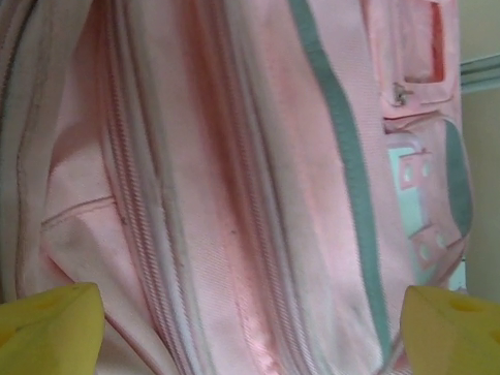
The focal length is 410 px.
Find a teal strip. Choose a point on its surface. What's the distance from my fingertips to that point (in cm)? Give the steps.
Where the fingertips would meet: pixel (252, 305), depth ~ 9.4 cm
Teal strip: pixel (460, 194), depth ~ 35.7 cm
Forward = object depth - fingertip depth = 35.7 - 9.4 = 26.3 cm
Right of the fingertips ~ 18.7 cm
Down from the fingertips ~ -0.1 cm
Distance = sqrt(forward**2 + right**2 + down**2) = sqrt(26.3**2 + 18.7**2 + (-0.1)**2) = 32.3 cm
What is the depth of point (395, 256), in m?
0.239
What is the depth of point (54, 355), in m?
0.072
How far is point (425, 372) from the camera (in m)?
0.084
